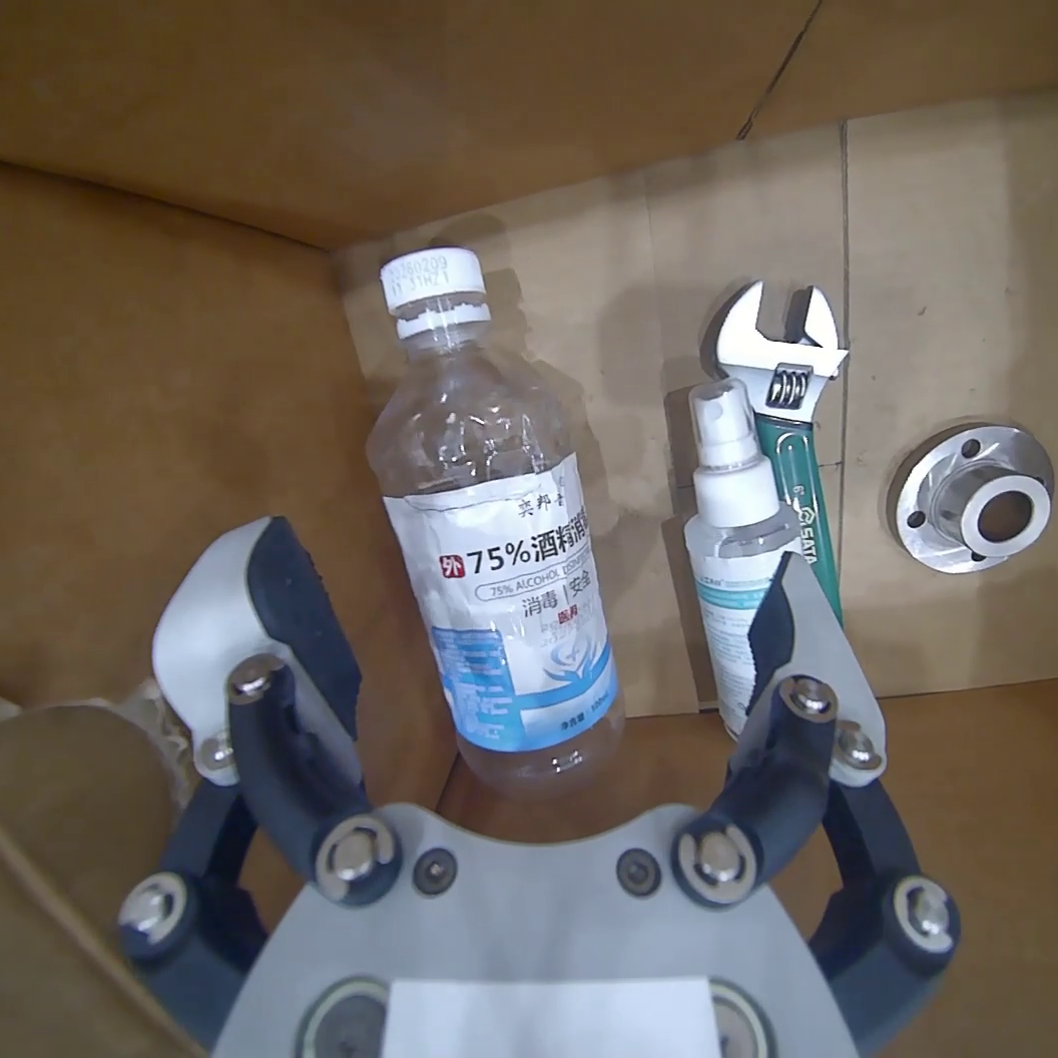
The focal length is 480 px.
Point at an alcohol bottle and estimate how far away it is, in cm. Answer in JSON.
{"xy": [480, 469], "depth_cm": 13.6}
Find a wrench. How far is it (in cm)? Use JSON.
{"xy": [781, 359], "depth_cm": 16.3}
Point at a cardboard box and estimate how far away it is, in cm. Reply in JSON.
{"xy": [117, 350], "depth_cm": 10.4}
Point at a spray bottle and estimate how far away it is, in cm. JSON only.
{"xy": [735, 533], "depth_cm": 16.8}
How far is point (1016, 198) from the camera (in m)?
0.141
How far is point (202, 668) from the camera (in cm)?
8.4
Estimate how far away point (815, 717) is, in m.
0.079
